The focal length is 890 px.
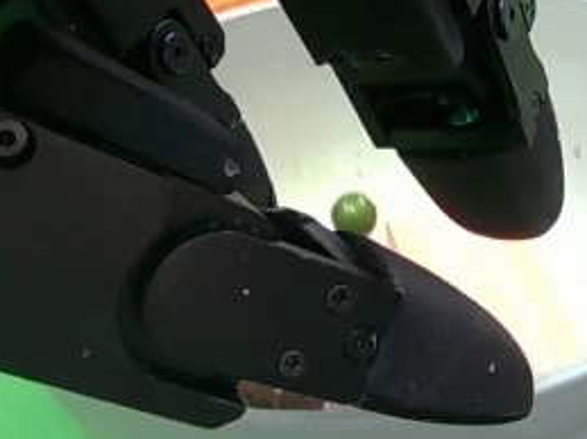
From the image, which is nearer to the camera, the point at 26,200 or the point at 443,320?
the point at 26,200

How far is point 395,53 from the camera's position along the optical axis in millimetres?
122

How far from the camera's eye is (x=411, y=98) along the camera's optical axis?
134 mm

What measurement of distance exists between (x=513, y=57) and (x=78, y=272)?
69 mm

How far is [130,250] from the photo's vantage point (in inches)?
3.81

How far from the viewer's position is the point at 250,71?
30.2 centimetres

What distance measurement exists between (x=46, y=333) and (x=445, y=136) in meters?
0.070

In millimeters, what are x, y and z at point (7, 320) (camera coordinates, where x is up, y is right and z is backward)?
(-9, -27, -91)

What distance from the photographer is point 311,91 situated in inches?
12.38

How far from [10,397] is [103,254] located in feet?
0.756

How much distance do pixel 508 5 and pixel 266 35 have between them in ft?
0.606

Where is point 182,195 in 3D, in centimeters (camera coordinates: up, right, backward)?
(0.3, -1.2, -10.0)

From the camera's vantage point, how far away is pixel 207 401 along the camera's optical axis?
105 millimetres

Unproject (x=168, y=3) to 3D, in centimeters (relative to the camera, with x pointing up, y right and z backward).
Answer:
(3.0, -1.7, -12.5)

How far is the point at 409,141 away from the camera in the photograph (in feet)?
0.463

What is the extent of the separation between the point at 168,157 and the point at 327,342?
0.094ft

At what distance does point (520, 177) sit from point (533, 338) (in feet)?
0.507

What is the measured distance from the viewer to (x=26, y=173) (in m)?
0.089

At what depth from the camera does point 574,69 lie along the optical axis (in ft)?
0.925
